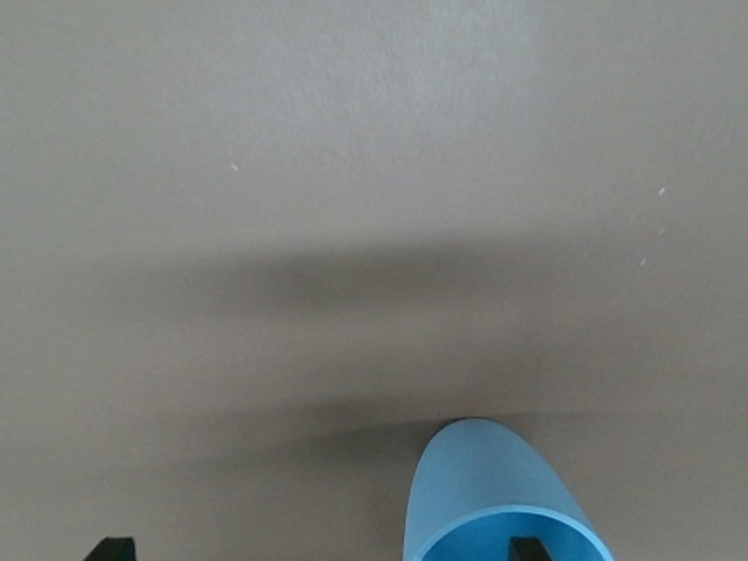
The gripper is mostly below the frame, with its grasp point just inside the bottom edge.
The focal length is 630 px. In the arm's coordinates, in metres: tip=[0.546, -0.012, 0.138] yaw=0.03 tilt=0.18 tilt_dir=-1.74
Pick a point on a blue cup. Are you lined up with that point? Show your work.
Blue cup: at (485, 492)
Going straight down, the gripper lands at: (353, 358)
Offset right in the picture ≈ 0.052 m
Offset up in the picture ≈ -0.023 m
Picture right, in the arm's axes = (cos(yaw), sin(yaw)) = (cos(0.03), sin(0.03)) = (1.000, 0.030)
Picture up, in the arm's axes = (-sin(yaw), cos(yaw)) = (-0.030, 1.000)
Move = offset right · picture right + offset up · picture up = 0.052 · (1.000, 0.030) + (-0.023) · (-0.030, 1.000) = (0.053, -0.021) m
New position = tip + move = (0.546, -0.012) + (0.053, -0.021) = (0.599, -0.033) m
Distance to move = √(0.053² + (-0.021)²) = 0.057 m
Lined up (within 0.02 m)? 0.057 ≥ 0.02, so no
